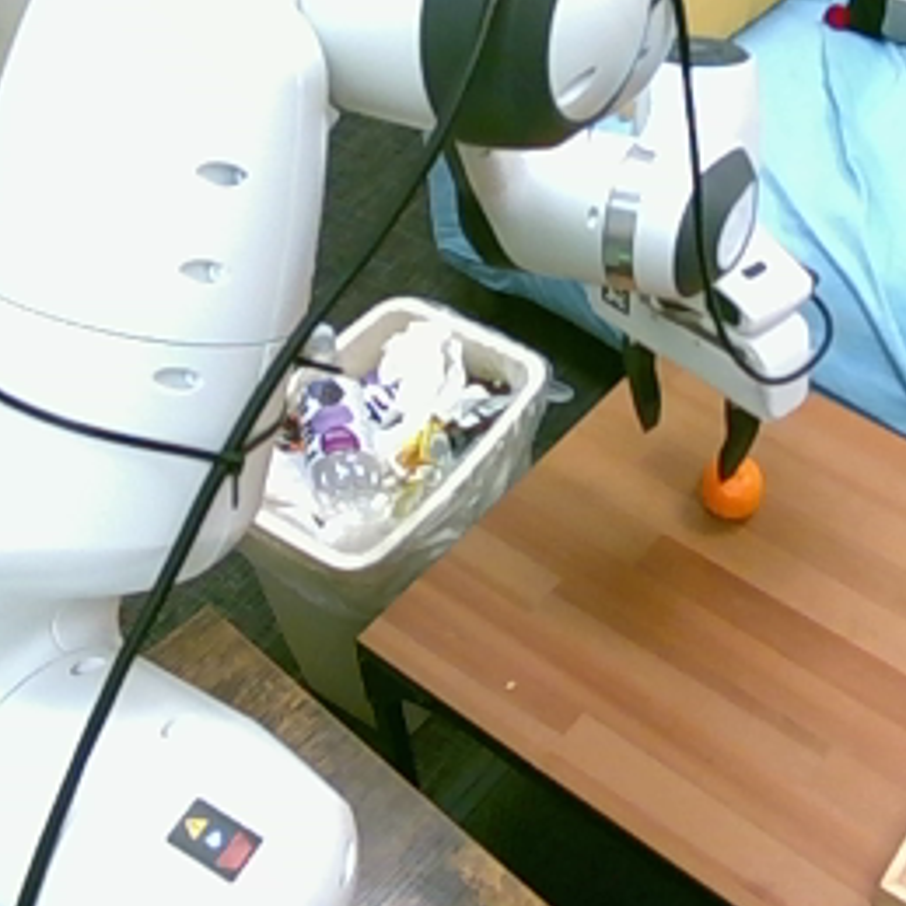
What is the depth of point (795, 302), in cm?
95.1
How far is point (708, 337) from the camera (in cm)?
100.1
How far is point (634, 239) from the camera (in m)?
0.840
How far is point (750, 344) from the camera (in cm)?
95.0
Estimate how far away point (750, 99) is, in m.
0.892
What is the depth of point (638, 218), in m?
0.836
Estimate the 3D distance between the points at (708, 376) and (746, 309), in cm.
9.7
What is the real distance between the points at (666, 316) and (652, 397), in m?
0.107
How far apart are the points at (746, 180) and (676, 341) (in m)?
0.194
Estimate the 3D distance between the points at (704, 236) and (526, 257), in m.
0.118
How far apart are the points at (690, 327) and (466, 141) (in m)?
0.291
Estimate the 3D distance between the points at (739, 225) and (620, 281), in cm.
8.3
